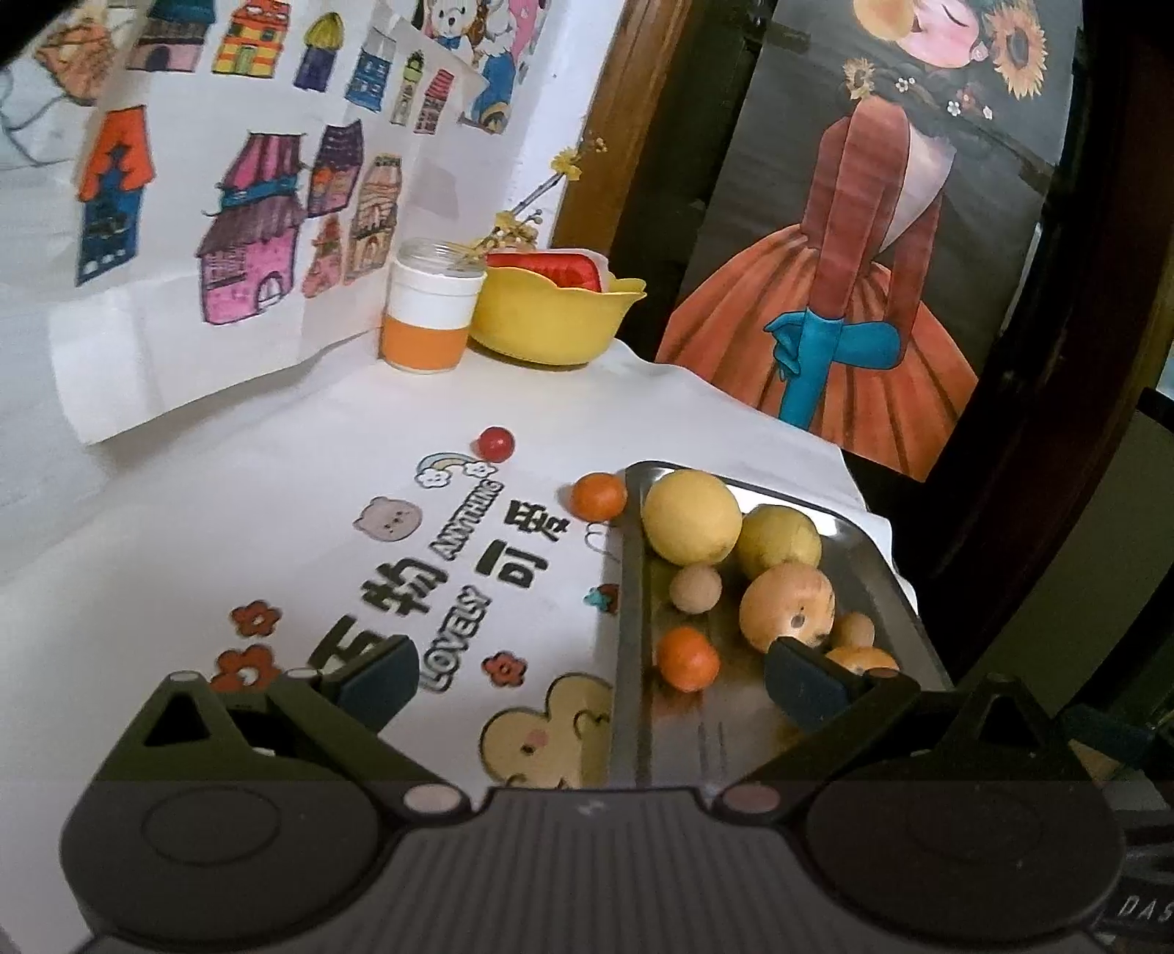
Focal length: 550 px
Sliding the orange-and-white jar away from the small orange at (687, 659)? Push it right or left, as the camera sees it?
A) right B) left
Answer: B
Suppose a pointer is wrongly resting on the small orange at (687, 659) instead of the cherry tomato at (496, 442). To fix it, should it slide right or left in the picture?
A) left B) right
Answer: A
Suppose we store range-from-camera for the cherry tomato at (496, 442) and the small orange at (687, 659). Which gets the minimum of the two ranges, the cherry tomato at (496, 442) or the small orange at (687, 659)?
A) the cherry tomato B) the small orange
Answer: B
